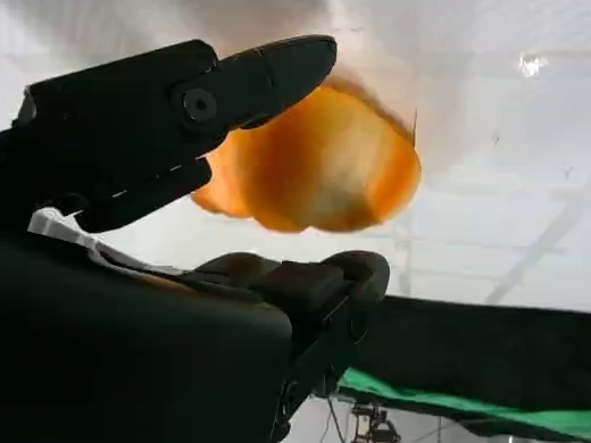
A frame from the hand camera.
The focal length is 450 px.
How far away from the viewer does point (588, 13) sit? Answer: around 4.5 inches
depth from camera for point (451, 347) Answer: around 29.7 inches
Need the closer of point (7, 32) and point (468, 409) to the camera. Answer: point (7, 32)
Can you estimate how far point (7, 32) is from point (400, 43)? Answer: around 5.9 inches
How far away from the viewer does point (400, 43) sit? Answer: around 5.4 inches
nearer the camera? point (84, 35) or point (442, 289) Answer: point (84, 35)
